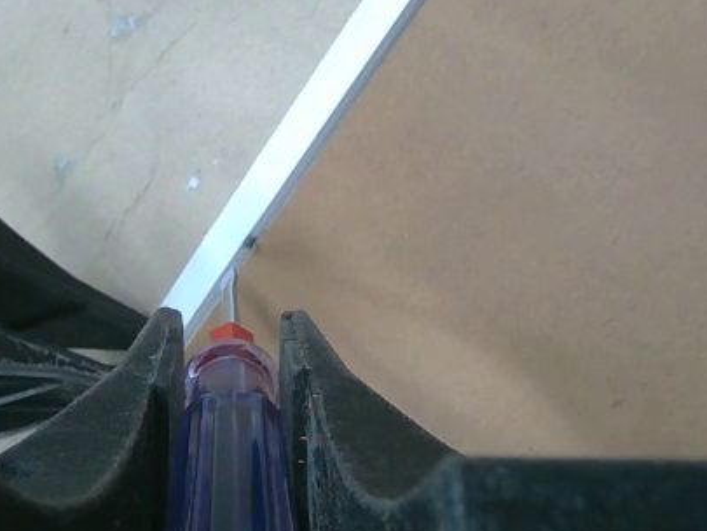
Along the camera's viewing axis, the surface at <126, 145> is 30.7 cm out.
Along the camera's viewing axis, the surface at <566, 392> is 19.8 cm out.
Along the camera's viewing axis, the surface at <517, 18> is 21.3 cm out.
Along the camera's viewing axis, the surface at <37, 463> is 7.2 cm out.
